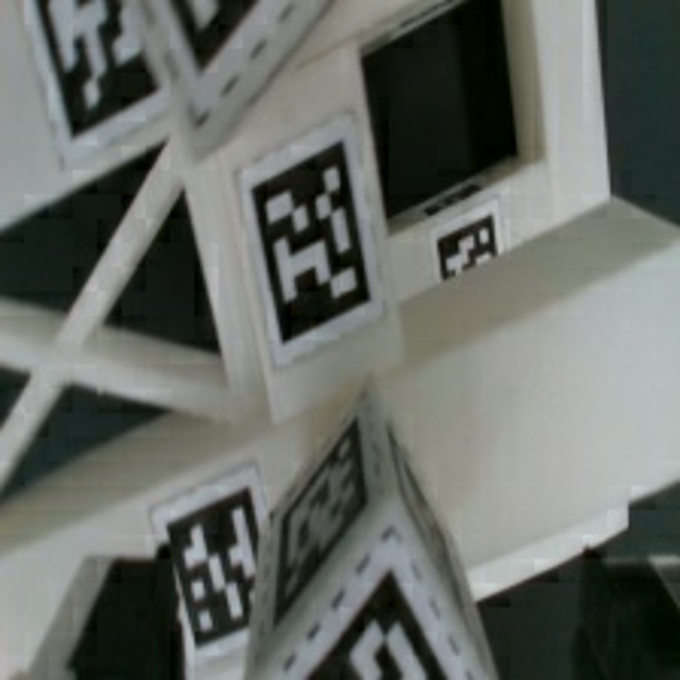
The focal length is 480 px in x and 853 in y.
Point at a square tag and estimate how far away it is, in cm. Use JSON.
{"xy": [314, 250], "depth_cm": 10.4}
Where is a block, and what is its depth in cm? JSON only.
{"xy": [359, 578], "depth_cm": 7.4}
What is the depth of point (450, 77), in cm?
20.1
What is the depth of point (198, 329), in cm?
21.2
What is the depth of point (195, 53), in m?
0.067
